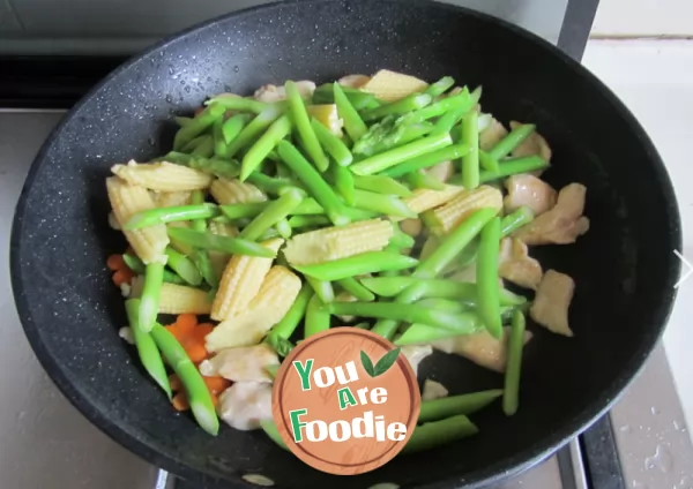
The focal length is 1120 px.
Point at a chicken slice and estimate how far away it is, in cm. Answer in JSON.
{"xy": [481, 348], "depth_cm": 45.8}
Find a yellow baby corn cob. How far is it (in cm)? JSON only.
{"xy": [338, 242], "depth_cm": 46.2}
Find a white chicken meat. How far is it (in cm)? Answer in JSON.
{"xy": [241, 363], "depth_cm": 44.9}
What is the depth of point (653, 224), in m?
0.46
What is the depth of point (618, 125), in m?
0.49
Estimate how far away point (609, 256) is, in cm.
48.2
